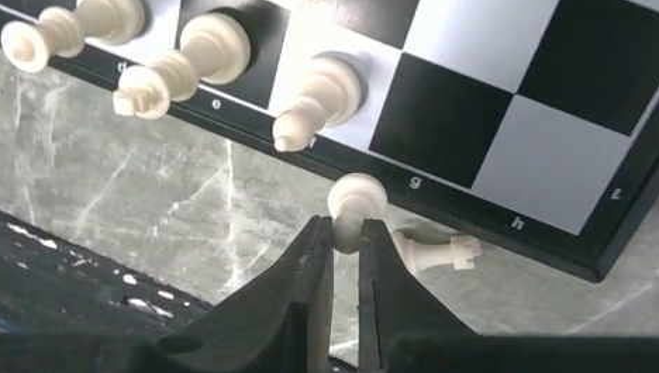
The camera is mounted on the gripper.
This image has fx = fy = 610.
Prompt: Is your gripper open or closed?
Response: Closed

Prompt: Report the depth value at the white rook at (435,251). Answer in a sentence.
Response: In this image, the depth of the white rook at (435,251) is roughly 20.2 cm.

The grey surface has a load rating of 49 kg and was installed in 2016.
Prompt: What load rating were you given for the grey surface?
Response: 49 kg

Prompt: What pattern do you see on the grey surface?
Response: Marble-like pale veins

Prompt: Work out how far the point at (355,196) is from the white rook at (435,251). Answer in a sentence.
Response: A string stretched from the point at (355,196) to the white rook at (435,251) would measure 5.9 cm.

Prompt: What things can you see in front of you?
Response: Chessboard, white chess pieces, gripper fingers

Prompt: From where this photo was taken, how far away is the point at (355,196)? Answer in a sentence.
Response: The picture puts the point at (355,196) at a depth of 15.3 cm.

